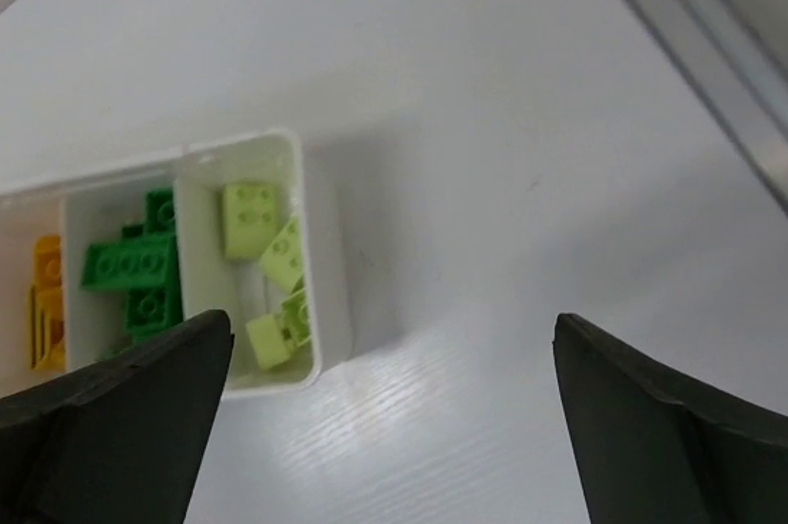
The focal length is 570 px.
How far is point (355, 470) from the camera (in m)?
0.37
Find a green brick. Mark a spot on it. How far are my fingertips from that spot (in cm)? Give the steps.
Where the fingertips would meet: pixel (389, 326), depth ≈ 14.9 cm
Green brick: pixel (249, 203), depth ≈ 37.7 cm
Forward = object depth − fingertip depth = 37.7 − 14.9 = 22.8 cm
Right of the fingertips ≈ -10.2 cm
Down from the fingertips ≈ -5.2 cm
Total distance = √(forward² + right² + down²) = √(22.8² + (-10.2)² + (-5.2)²) = 25.5 cm
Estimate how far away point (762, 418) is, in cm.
8.1
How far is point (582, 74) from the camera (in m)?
0.36
